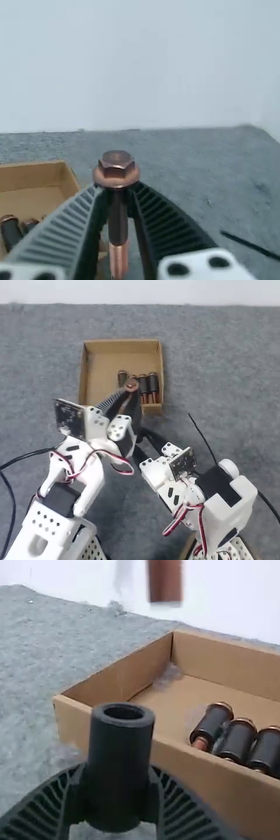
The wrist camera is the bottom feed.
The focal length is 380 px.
Distance of the spot at pixel column 9, row 707 from the lens, in centimeters? A rough figure will do. Number only.
30
How much is the distance from the black sleeve located at column 122, row 746 to the spot at pixel column 9, row 707, in centimeters? A rough figure will do. Number only.
23
whether the black sleeve located at column 122, row 746 is farther from the viewer than the spot at pixel column 163, row 698
No
